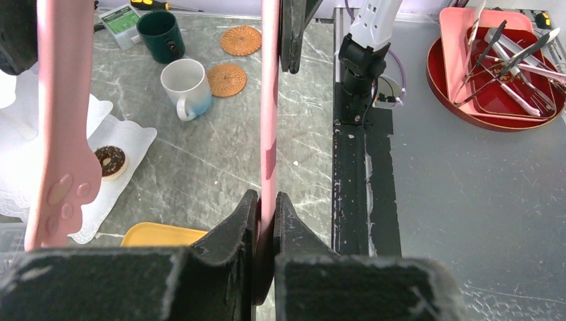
**Please tell me the depth of the yellow tray as seen from the camera. Answer in a sentence.**
It's 20.1 inches away.

**How wide is the white mug where the fingers would close on it? Tell me briefly.**
Somewhere near 3.2 inches.

**distance from camera to the white mug? Answer in a sentence.**
I'd estimate 23.7 inches.

**Estimate the actual length of the white mug. Tell me briefly.**
around 4.6 inches

**Depth to the chocolate donut, please. Answer in a sentence.**
The depth is 21.8 inches.

